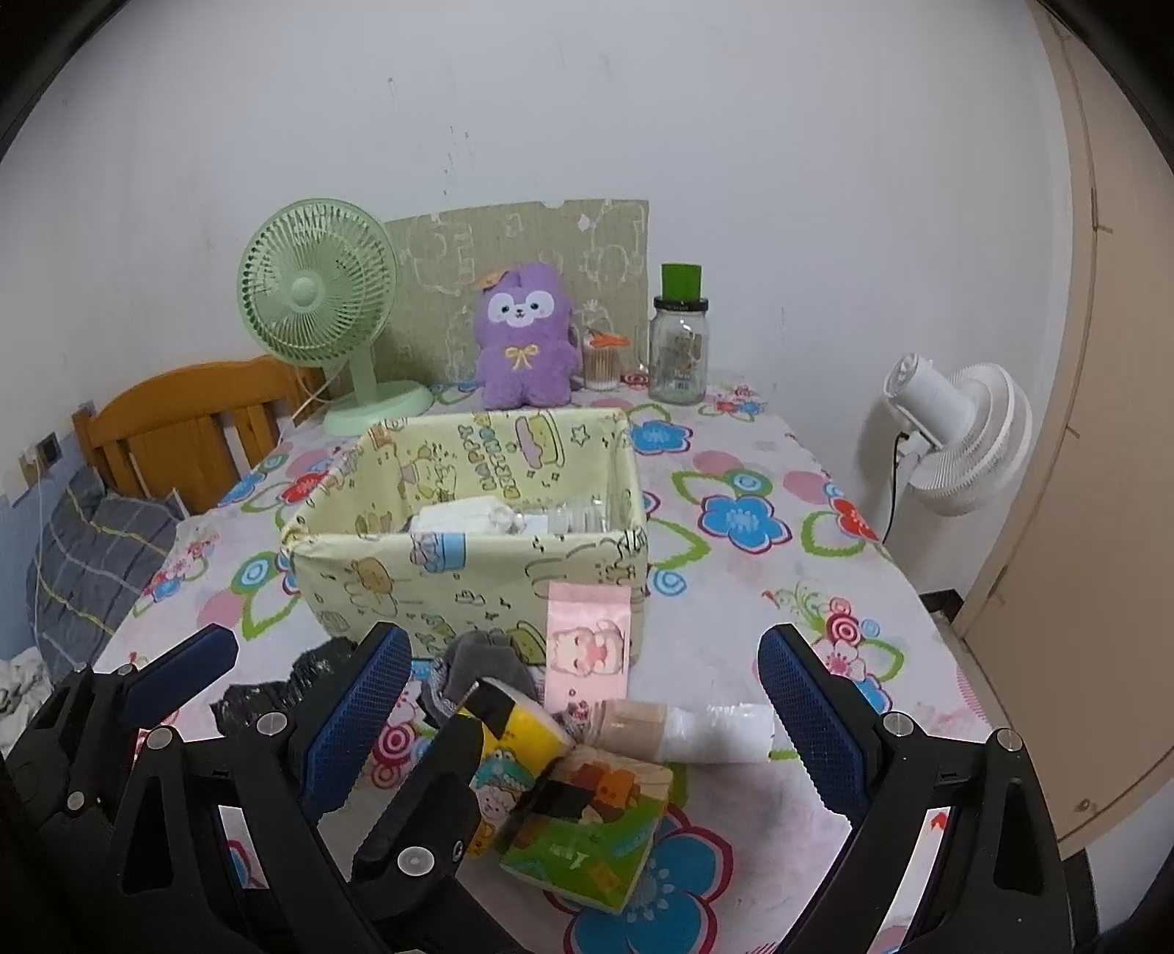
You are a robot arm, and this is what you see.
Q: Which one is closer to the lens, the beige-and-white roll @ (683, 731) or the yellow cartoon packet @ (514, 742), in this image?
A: The yellow cartoon packet
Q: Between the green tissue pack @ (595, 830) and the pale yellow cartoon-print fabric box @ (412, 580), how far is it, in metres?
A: ~0.147 metres
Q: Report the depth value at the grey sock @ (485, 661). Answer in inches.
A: ~8.2 inches
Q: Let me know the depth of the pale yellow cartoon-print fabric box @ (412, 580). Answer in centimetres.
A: ~21.4 centimetres
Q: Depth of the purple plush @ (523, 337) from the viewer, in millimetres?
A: ~565 millimetres
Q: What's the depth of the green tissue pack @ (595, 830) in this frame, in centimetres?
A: ~15.3 centimetres
